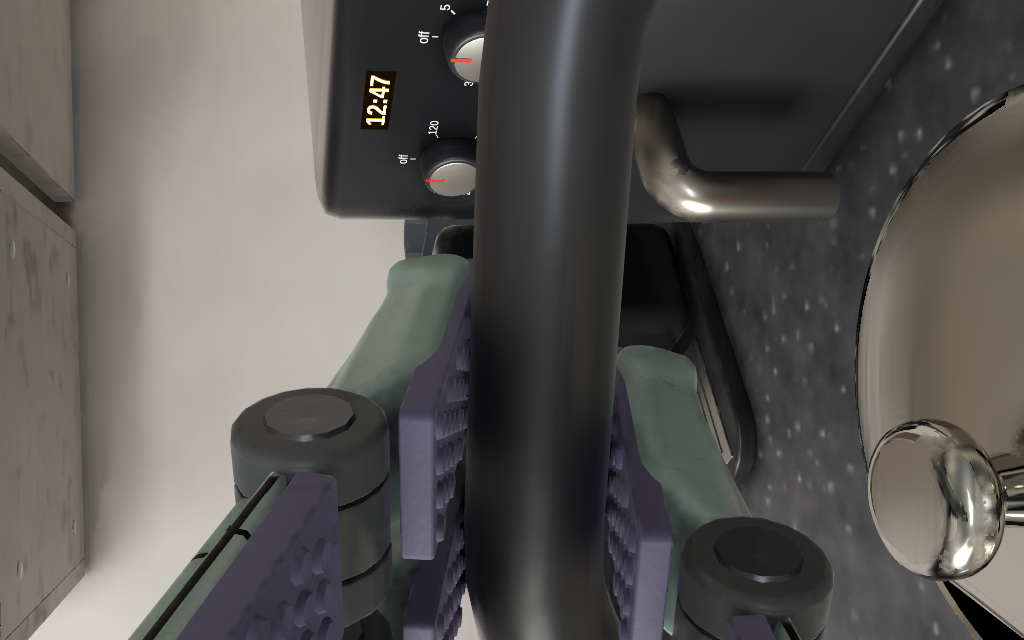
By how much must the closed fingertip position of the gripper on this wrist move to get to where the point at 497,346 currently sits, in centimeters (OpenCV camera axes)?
(-0.5, -1.5, -1.7)

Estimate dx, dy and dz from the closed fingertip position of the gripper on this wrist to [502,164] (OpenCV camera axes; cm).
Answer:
(-0.5, -3.6, -2.2)

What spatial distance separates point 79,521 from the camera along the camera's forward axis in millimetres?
848

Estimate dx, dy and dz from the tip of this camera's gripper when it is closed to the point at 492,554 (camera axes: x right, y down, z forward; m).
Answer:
(-0.006, 0.011, -0.009)

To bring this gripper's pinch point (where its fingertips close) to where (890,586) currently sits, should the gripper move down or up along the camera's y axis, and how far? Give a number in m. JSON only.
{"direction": "down", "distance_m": 0.130}

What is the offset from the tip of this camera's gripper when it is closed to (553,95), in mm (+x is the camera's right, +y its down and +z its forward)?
(1, -43, -26)

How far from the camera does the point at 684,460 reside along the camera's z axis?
11.3 cm

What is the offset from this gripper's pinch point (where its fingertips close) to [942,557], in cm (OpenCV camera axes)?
(5.8, 1.5, 0.6)

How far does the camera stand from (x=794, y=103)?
0.520 metres

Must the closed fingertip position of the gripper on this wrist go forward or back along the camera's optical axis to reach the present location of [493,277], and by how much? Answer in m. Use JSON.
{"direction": "back", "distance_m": 0.018}

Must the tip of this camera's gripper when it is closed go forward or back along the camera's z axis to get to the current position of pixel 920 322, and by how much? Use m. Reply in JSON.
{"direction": "forward", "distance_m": 0.037}

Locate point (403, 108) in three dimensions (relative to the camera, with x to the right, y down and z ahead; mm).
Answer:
(-54, -104, 476)

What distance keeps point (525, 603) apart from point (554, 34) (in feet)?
0.227

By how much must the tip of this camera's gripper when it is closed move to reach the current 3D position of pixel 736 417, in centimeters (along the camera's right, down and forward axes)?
(15.3, 4.9, 53.9)

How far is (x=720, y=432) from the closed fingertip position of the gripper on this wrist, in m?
0.577

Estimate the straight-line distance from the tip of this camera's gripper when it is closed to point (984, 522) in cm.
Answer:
6.3

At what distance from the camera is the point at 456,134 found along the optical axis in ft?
1.636

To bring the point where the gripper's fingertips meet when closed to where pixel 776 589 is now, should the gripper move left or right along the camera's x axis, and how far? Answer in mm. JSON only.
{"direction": "right", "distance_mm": 21}

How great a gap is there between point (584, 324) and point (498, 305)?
0.034 ft
